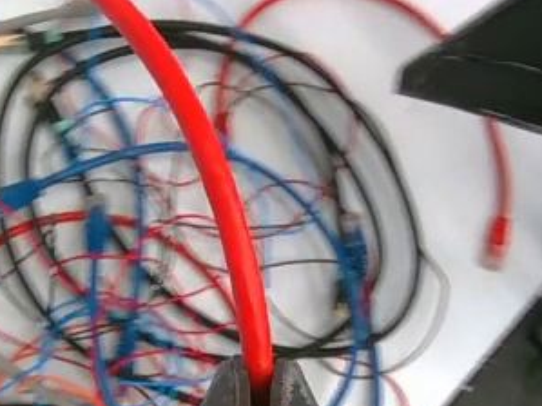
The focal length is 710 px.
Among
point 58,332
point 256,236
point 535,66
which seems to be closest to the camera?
point 535,66

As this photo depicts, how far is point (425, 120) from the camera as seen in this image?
0.541 metres

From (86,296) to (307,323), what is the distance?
140 mm

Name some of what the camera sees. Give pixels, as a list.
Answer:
- thick red cable (176, 91)

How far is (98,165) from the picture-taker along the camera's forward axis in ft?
1.404

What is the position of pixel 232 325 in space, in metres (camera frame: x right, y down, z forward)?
(-0.024, 0.076, 0.435)

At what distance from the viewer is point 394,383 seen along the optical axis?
458 millimetres

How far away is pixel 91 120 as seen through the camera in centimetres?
45.0

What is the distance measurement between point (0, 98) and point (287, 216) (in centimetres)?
19.1

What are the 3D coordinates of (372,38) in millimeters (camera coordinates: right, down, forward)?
(76, -121, 550)

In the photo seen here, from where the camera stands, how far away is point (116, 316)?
407 mm

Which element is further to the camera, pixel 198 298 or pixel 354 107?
pixel 354 107

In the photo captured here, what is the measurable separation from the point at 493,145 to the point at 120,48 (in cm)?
28.5

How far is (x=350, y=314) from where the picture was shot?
1.486 ft

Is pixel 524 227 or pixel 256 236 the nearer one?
pixel 256 236

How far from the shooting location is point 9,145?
16.80 inches

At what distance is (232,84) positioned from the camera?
19.43 inches

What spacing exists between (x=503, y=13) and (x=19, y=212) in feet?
0.912
